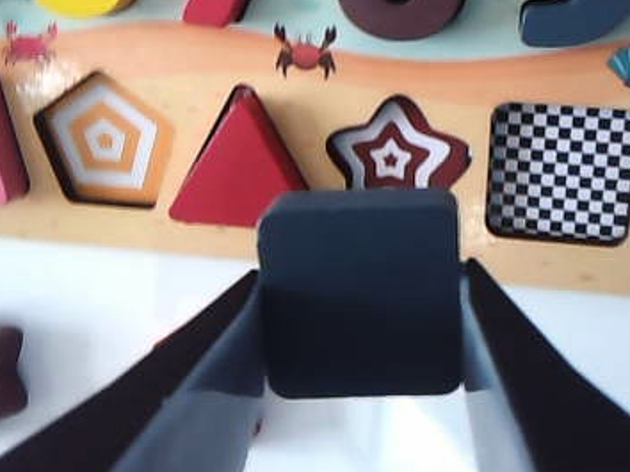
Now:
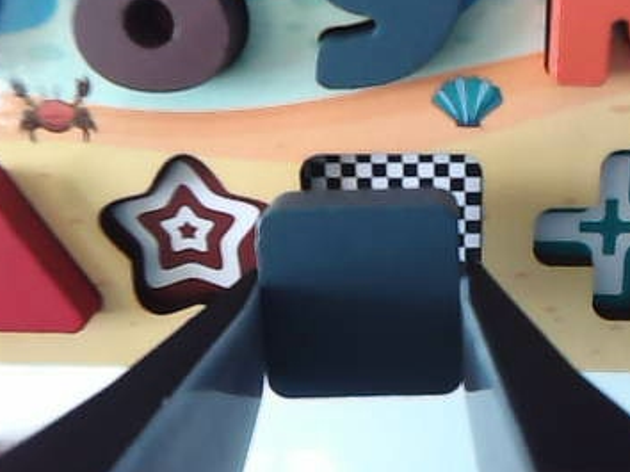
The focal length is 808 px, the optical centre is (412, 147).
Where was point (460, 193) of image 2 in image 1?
[617, 144]
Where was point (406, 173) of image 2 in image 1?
[575, 125]
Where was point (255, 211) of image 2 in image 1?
[446, 147]
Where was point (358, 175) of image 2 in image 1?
[535, 123]
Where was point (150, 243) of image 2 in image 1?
[359, 168]
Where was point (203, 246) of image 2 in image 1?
[401, 174]
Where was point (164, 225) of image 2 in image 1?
[373, 154]
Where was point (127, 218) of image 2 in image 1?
[344, 146]
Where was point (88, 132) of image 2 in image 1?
[328, 72]
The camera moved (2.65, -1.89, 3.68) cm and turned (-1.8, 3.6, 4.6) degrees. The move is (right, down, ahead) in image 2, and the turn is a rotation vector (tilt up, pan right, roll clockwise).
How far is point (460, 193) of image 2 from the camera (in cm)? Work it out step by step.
In image 1: (617, 144)
Lens distortion: small
With the camera's turn undone = (617, 144) rotated by (1.8, -3.6, -4.6) degrees = (562, 105)
Parallax in x = 562 - 460 = 102 px
Pixels from centre = 562 - 412 = 150 px
Depth = (focal length * move right - pixels from centre * move ahead) / parallax = (808 * 2.65 - 150 * 3.68) / 102 = (2141.2 - 552) / 102 = 1589.2 / 102 = 15.6 cm
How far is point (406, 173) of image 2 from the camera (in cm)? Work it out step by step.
In image 1: (575, 125)
Lens distortion: small
With the camera's turn undone = (575, 125) rotated by (1.8, -3.6, -4.6) degrees = (520, 89)
Parallax in x = 520 - 406 = 114 px
Pixels from centre = 520 - 412 = 108 px
Depth = (focal length * move right - pixels from centre * move ahead) / parallax = (808 * 2.65 - 108 * 3.68) / 114 = (2141.2 - 397.44) / 114 = 1743.76 / 114 = 15.3 cm
